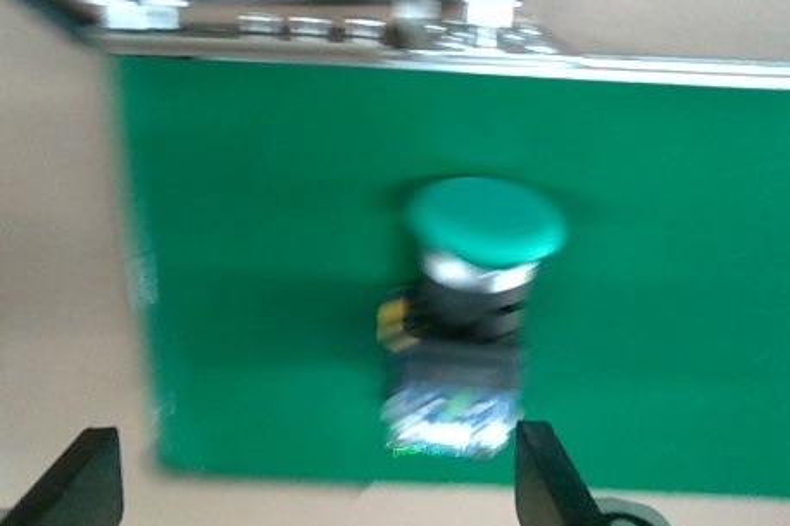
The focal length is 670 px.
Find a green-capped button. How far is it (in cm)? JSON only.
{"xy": [494, 223], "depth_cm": 18.6}
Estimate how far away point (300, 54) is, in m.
0.18
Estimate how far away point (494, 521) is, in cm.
33.9
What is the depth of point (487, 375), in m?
0.20
